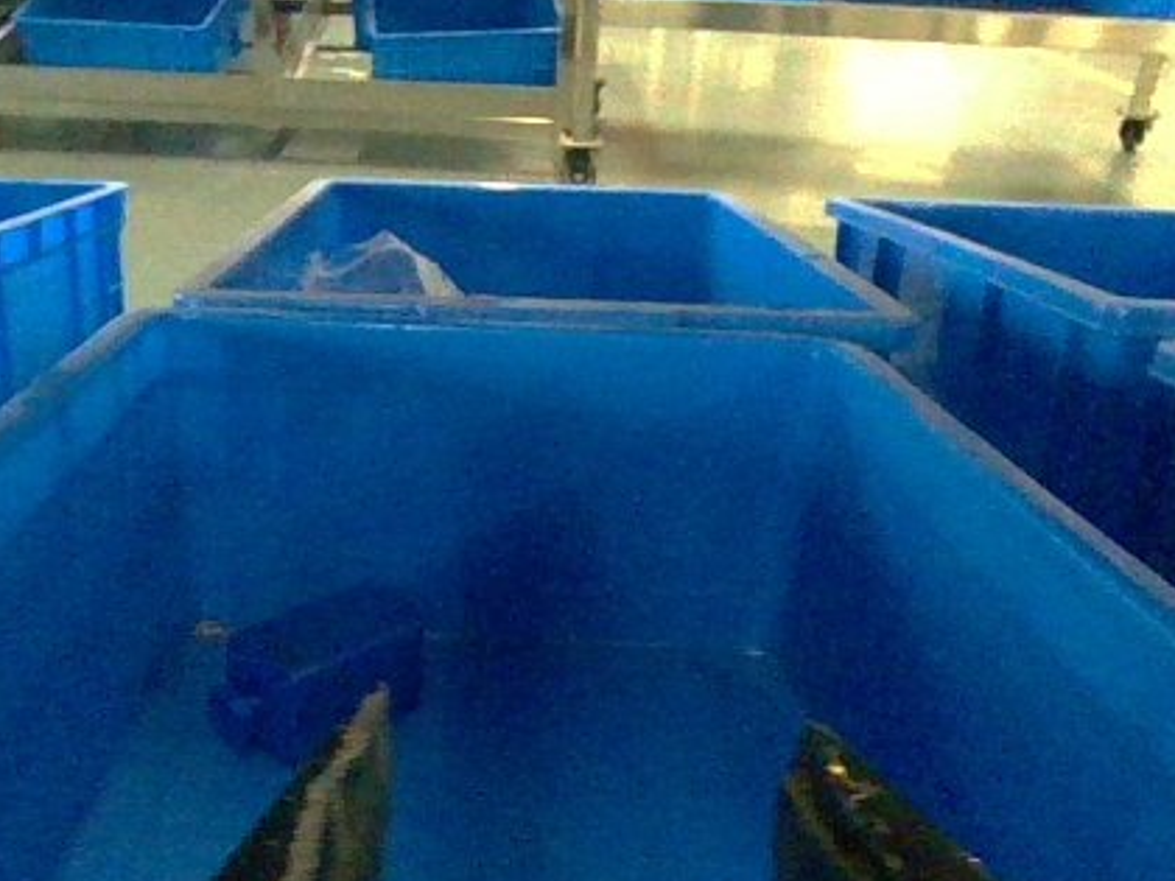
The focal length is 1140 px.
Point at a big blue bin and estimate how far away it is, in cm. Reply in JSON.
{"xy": [723, 275], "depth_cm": 87.5}
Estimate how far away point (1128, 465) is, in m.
0.529
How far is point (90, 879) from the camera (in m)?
0.391
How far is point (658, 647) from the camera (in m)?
0.533
